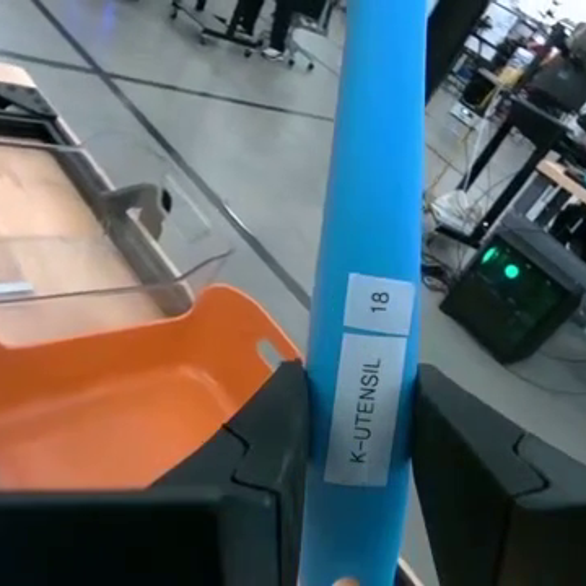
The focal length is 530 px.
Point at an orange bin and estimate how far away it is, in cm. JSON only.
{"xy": [91, 407], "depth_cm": 35.1}
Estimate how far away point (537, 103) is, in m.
3.242
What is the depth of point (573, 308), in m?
2.620
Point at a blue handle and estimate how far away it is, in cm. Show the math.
Pixel: (363, 347)
Edge pixels: (314, 290), (418, 295)
Size in pixels = √((418 − 314)² + (295 − 290)²) = 104 px
True size ≈ 1.9 cm
Distance = focal length × true size ÷ size in pixels = 530 × 1.9 ÷ 104 = 9.7 cm
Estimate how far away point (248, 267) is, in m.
2.288
